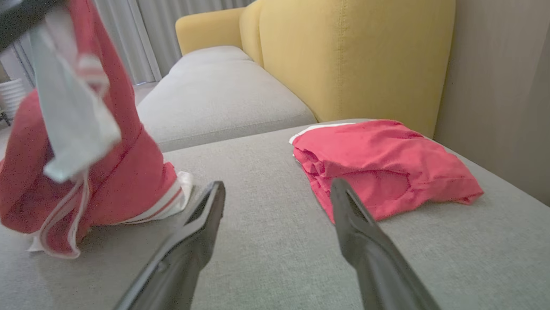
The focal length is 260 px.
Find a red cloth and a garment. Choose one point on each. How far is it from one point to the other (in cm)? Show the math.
Red cloth: pixel (131, 177), depth ≈ 25.3 cm
Garment: pixel (402, 172), depth ≈ 26.7 cm
Gap in the image plane ≈ 27.1 cm
Depth gap = 26.7 - 25.3 = 1.4 cm
Straight-line distance = √(gap in the image plane² + depth gap²) = √(27.1² + 1.4²) = 27.1 cm
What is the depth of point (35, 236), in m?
0.277
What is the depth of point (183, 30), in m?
2.563
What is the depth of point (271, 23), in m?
1.177
